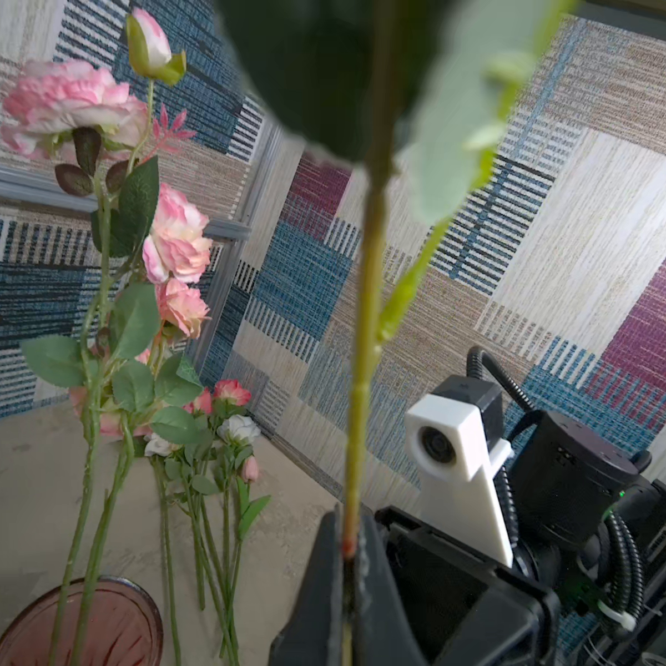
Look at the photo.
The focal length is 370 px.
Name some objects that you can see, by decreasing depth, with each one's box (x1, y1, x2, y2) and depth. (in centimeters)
pink artificial flower: [214, 379, 251, 406], 88.7 cm
white artificial flower: [217, 415, 261, 443], 78.4 cm
pink artificial flower: [240, 455, 260, 483], 71.9 cm
pink artificial flower: [156, 278, 209, 337], 30.0 cm
pink artificial flower: [69, 386, 152, 437], 29.5 cm
pink artificial flower: [143, 183, 213, 284], 23.9 cm
pink artificial flower: [132, 8, 173, 71], 23.2 cm
pink artificial flower: [1, 60, 147, 159], 20.3 cm

